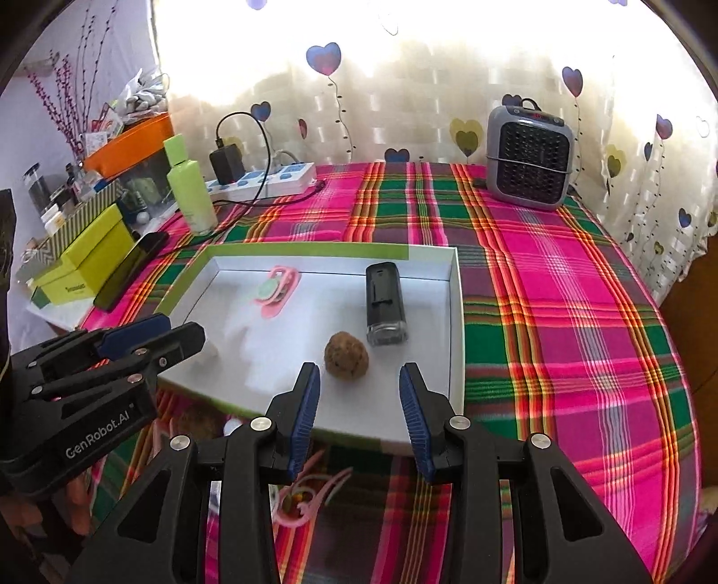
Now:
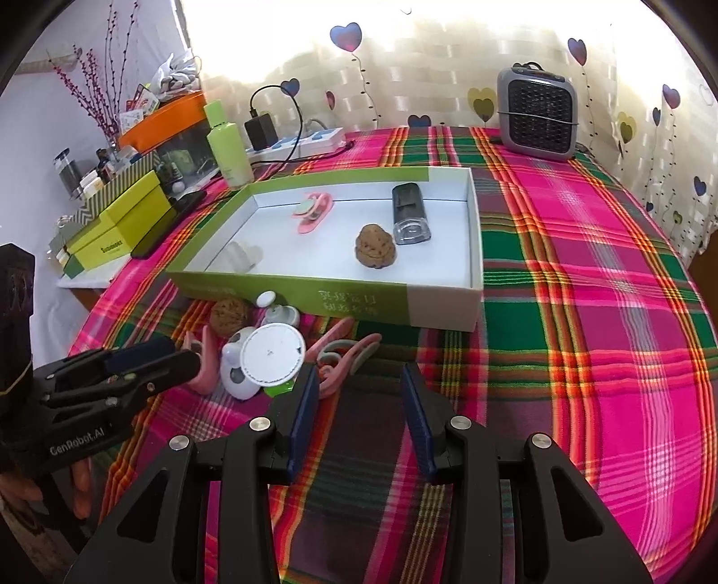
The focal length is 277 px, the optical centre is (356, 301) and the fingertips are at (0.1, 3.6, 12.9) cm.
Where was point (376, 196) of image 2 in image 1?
[348, 270]
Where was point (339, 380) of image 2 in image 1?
[314, 512]
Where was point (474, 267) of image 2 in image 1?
[455, 380]
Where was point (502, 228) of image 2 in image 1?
[487, 320]
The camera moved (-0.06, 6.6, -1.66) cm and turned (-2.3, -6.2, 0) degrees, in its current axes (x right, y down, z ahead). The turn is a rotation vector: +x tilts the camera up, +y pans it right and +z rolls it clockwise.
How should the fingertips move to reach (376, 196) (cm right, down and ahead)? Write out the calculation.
In image 1: (348, 270)
Lens distortion: too large to triangulate
Depth ≈ 25.3 cm
Right of the camera ≈ 1.9 cm
Down from the camera ≈ -10.1 cm
Offset = (right, down, depth) − fingertips = (1.9, -10.1, 25.3) − (0.1, 3.6, 12.9) = (1.8, -13.7, 12.4) cm
Between the fingers? no
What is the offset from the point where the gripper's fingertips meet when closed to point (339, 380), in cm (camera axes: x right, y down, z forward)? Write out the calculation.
In image 1: (314, 512)
Lens distortion: too large to triangulate
Depth ≈ 13.5 cm
Right of the camera ≈ -0.9 cm
Down from the camera ≈ 4.0 cm
Offset = (right, down, depth) − fingertips = (-0.9, 4.0, 13.5) − (0.1, 3.6, 12.9) = (-1.0, 0.4, 0.6) cm
Between the fingers? yes
